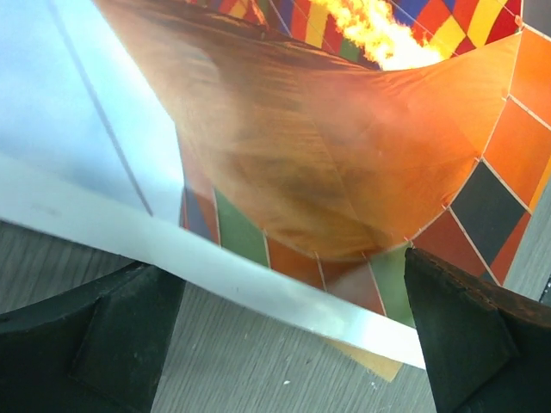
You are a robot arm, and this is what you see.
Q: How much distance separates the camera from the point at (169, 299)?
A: 5.2 in
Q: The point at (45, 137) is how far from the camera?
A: 5.0 in
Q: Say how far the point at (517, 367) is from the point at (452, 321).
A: 1.2 in
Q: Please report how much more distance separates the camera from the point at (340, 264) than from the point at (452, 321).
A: 2.8 in
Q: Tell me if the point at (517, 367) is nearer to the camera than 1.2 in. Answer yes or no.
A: no
